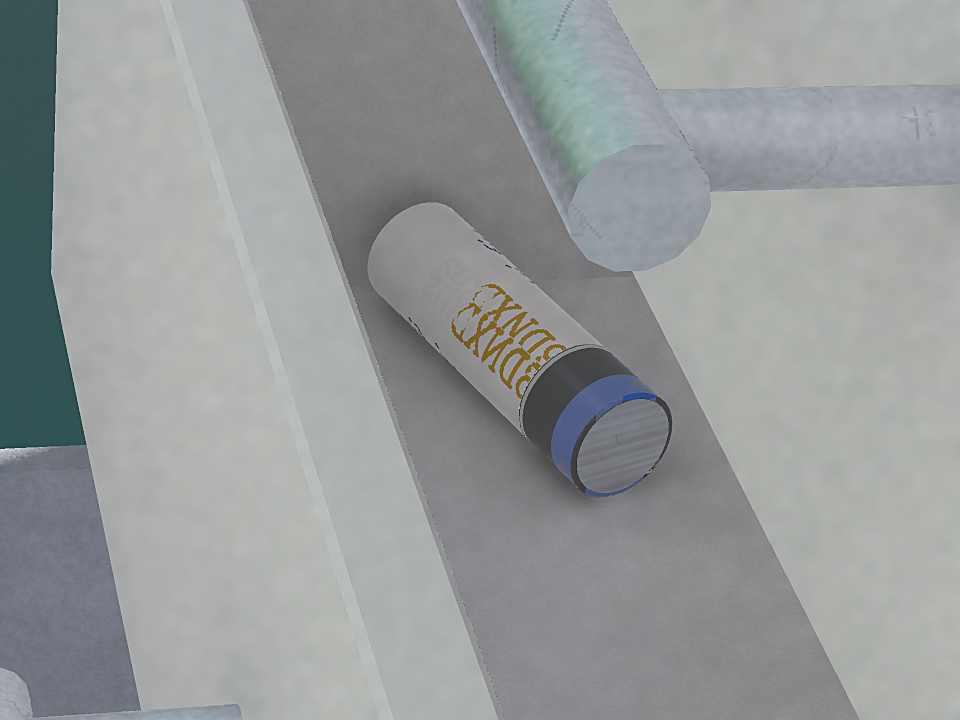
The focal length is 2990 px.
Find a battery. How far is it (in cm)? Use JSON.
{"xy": [520, 350], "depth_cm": 52.1}
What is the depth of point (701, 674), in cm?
47.9
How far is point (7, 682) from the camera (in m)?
0.365
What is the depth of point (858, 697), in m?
0.264
